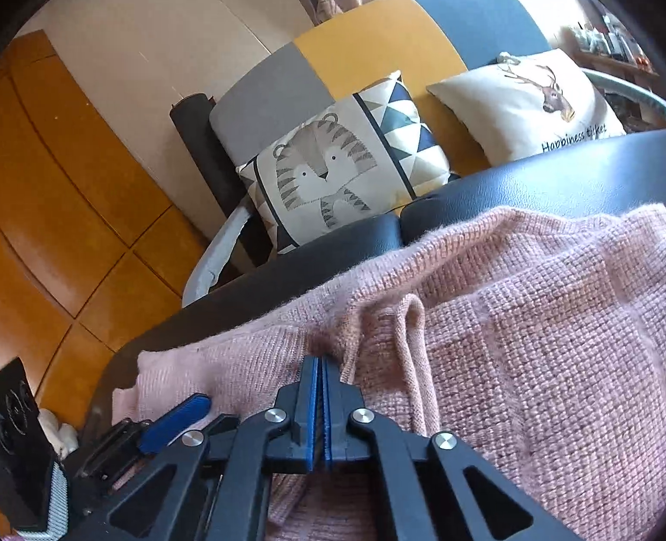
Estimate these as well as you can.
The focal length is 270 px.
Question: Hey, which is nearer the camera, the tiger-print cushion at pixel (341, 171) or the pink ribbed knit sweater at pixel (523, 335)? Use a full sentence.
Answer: Measured from the camera, the closer of the tiger-print cushion at pixel (341, 171) and the pink ribbed knit sweater at pixel (523, 335) is the pink ribbed knit sweater.

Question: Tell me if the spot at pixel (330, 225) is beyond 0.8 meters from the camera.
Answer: no

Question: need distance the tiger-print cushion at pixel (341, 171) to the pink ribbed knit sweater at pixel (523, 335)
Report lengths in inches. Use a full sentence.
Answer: The Euclidean distance from the tiger-print cushion at pixel (341, 171) to the pink ribbed knit sweater at pixel (523, 335) measures 22.6 inches.

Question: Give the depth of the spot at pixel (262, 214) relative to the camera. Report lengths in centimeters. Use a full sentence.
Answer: The camera sees the spot at pixel (262, 214) at a depth of 69.4 centimeters.

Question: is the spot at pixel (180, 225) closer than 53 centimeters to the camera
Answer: no

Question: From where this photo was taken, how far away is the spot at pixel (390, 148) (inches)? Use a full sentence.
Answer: The distance from the camera to the spot at pixel (390, 148) is 21.7 inches.

